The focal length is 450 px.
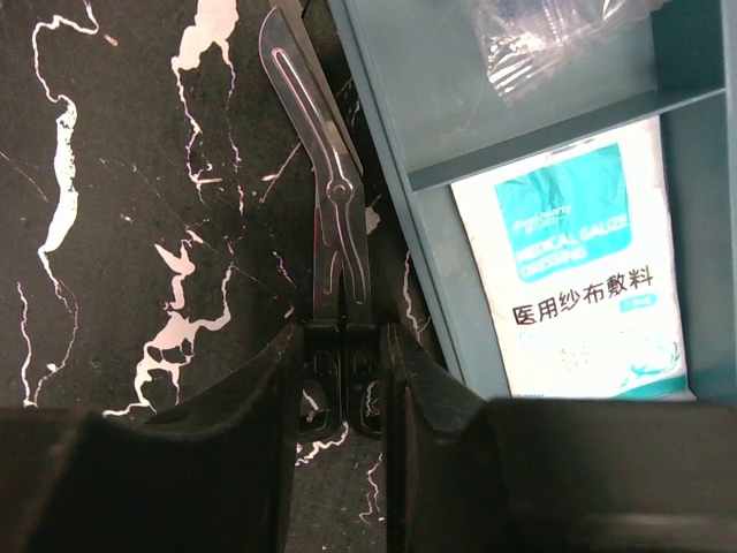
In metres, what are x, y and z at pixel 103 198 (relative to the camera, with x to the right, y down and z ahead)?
(-0.080, -0.025, 0.135)

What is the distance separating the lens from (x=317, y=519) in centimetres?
18.4

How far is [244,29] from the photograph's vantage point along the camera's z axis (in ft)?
0.388

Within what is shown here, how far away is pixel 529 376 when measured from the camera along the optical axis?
0.494ft

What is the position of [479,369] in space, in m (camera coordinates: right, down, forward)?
(0.037, 0.030, 0.152)

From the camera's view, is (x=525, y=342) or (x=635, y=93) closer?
(x=635, y=93)

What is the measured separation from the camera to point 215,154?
0.428 ft

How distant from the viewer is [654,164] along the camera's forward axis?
0.126m

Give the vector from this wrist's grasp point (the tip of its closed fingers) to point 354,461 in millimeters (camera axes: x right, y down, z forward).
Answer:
(2, 52, 23)

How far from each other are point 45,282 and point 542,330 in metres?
0.161

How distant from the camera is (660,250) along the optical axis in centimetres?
13.5

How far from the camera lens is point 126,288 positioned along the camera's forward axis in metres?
0.146

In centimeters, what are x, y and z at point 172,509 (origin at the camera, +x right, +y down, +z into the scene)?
(-2.0, 2.3, 4.6)

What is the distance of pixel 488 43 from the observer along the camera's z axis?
0.116 metres

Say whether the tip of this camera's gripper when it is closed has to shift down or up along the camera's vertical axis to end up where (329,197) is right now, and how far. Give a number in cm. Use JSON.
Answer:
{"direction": "up", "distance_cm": 4.1}

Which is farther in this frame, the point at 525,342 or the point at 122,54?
the point at 525,342

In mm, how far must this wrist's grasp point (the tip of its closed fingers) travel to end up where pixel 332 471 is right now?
63

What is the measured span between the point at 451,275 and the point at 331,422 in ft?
0.221

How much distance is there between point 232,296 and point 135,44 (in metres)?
0.076

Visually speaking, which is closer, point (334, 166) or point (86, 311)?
point (334, 166)

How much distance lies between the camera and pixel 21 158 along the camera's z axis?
0.131m

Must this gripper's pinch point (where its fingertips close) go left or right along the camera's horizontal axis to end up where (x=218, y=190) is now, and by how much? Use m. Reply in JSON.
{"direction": "left", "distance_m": 0.037}

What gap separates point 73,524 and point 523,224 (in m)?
0.123

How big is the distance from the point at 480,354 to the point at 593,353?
0.037 metres

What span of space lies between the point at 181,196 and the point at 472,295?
0.306ft
